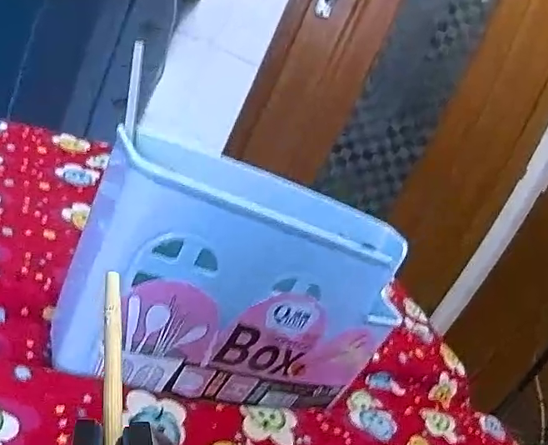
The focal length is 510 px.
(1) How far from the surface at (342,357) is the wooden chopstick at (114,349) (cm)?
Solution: About 19.1 cm apart.
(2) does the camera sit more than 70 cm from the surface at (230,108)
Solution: Yep.
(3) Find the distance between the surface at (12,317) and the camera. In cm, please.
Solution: 25.5 cm from the camera.
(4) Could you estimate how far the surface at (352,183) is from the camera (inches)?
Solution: Close to 63.3 in.
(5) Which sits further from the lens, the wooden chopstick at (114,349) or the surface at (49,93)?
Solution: My answer is the surface at (49,93).
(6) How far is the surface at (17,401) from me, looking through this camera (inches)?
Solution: The camera is 7.6 in from the surface at (17,401).
